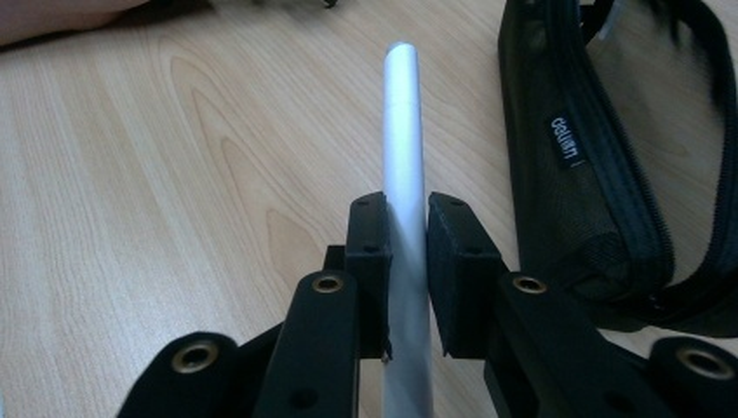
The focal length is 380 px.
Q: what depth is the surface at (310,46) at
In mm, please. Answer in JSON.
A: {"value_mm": 270}
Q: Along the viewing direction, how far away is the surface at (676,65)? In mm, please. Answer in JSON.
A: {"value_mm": 174}
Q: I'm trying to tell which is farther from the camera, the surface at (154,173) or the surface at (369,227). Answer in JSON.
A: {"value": "surface at (154,173)"}
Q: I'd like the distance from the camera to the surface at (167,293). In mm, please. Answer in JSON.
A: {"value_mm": 171}
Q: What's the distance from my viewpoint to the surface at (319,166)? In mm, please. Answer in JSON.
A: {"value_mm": 211}
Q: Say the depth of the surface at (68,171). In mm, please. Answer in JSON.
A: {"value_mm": 206}
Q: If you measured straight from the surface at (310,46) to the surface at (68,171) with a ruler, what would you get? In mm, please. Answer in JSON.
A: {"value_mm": 168}
